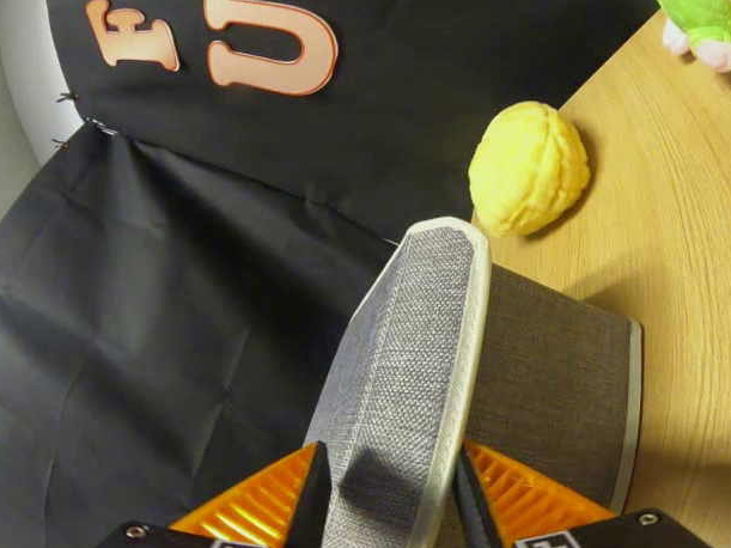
I'd like to know the distance between the yellow walnut-shaped plush @ [528, 168] and pixel [134, 114]. Give it in cm. Answer: Approx. 112.8 cm
camera to pixel [682, 242] longer than camera to pixel [250, 138]? Yes or no? Answer: No
Say the depth of the yellow walnut-shaped plush @ [528, 168]. Give it in cm. Answer: Approx. 34.5 cm
